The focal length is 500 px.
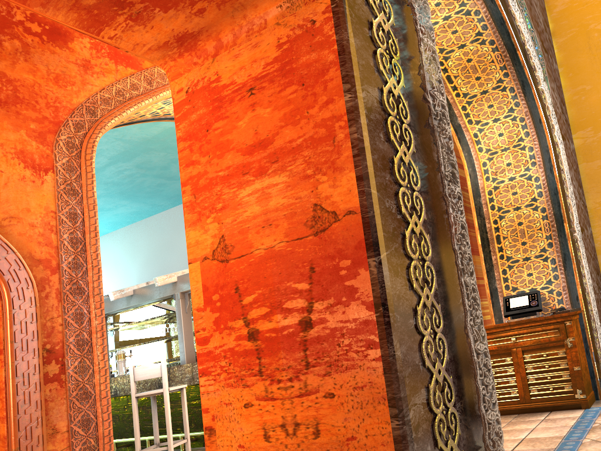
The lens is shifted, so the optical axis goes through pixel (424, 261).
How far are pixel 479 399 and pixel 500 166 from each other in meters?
4.47

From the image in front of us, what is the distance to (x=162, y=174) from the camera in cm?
842

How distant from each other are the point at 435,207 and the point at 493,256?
12.7 ft

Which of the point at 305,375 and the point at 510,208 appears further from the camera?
the point at 510,208

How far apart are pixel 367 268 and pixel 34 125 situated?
12.0 feet

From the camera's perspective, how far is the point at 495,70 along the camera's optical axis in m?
5.75

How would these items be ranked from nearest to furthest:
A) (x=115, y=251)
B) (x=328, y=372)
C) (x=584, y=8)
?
(x=328, y=372), (x=584, y=8), (x=115, y=251)

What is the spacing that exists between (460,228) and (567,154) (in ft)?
16.6

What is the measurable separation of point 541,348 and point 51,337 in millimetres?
4574

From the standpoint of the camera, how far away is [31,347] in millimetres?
3631

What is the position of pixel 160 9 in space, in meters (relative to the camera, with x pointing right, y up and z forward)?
(-1.18, 1.12, 2.22)

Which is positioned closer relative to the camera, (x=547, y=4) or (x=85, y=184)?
(x=85, y=184)

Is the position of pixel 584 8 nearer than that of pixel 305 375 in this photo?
No

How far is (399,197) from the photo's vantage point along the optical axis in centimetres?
223

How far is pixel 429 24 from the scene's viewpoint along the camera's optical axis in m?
2.76

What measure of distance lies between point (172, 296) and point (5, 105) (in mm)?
4488

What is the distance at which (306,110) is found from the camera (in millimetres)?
2212

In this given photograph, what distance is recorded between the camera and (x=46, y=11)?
6.95 ft

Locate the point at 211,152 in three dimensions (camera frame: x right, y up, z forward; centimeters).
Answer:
(-105, 54, 248)

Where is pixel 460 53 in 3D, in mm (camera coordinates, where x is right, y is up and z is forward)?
(402, 2338, 5618)

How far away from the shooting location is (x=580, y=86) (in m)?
7.99

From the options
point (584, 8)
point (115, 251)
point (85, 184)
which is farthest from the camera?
point (115, 251)

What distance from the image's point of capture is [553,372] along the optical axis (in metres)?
5.56
